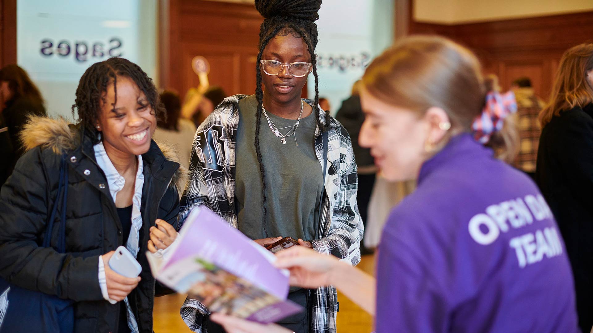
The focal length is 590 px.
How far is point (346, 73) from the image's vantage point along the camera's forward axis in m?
8.02

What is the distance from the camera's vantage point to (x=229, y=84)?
7258 millimetres

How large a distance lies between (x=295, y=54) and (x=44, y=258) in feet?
3.51

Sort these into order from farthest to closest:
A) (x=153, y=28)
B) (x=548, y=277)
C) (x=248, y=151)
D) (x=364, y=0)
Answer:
(x=364, y=0) > (x=153, y=28) > (x=248, y=151) > (x=548, y=277)

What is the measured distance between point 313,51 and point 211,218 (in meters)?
1.20

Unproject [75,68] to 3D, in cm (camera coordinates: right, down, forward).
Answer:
(-223, -100, 593)

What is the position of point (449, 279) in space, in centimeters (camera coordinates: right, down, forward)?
(27, 20, 104)

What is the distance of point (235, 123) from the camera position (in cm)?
216

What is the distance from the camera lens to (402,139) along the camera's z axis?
3.88ft

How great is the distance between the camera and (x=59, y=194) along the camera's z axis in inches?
68.0

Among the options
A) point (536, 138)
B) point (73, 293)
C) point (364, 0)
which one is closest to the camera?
point (73, 293)

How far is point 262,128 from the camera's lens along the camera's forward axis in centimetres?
217

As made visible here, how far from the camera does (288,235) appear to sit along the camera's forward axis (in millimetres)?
2113

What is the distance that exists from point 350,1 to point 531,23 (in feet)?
8.74

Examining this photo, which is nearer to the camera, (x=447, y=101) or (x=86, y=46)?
(x=447, y=101)

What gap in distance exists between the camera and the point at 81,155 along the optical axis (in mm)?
1775

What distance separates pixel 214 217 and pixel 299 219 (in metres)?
0.97

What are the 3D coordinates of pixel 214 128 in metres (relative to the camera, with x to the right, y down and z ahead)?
(-0.30, -0.14, 2.12)

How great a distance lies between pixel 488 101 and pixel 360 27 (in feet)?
23.5

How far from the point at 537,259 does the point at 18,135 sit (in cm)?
324

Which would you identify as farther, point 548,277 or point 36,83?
point 36,83

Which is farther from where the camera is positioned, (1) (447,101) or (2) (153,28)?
(2) (153,28)

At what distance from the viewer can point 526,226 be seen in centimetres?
108
